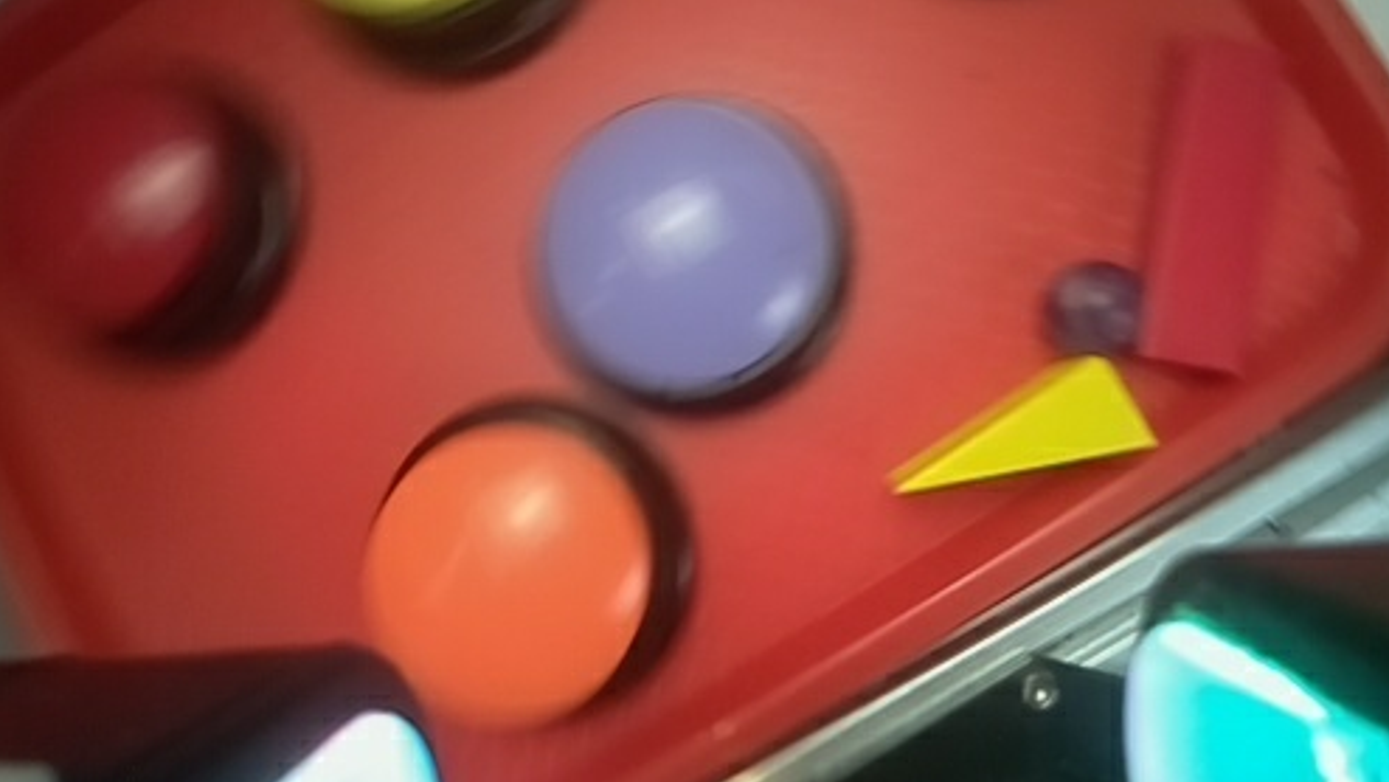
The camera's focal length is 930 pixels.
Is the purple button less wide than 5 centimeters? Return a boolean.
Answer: False
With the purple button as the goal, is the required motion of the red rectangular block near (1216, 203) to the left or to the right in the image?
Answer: left
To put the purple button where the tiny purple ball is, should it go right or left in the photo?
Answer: right
